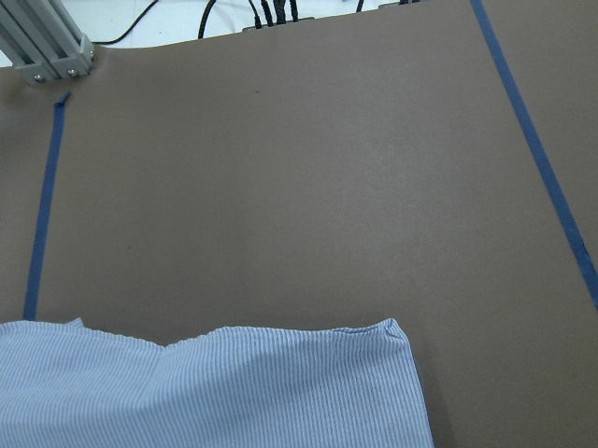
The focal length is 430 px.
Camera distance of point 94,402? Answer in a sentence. The depth is 28.5 cm.
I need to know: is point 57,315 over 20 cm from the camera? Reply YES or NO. YES
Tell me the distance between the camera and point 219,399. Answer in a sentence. Its depth is about 27.8 cm.
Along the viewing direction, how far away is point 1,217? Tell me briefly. Close to 35.9 cm.
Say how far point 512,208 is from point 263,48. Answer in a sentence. It's about 26.5 cm.
